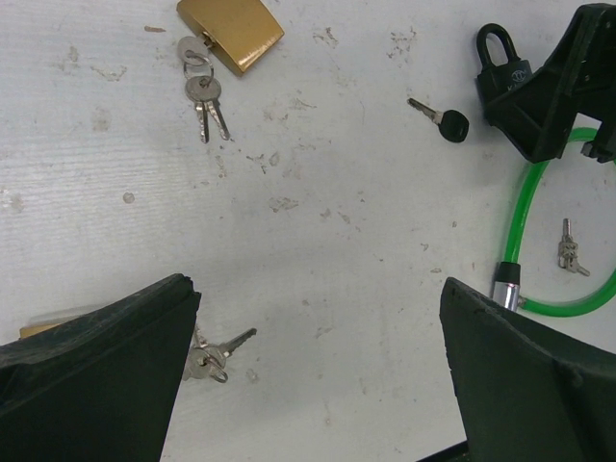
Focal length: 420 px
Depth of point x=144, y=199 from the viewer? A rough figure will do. Around 269 millimeters.
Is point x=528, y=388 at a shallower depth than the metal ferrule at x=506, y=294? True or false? True.
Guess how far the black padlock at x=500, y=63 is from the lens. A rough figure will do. Around 386 millimeters.
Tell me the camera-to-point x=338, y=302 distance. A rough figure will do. Around 318 millimeters.
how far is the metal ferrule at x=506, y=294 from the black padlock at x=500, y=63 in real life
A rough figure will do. Around 218 millimeters.
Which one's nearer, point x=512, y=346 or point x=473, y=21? Point x=512, y=346.
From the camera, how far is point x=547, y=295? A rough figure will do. Around 404 millimeters.
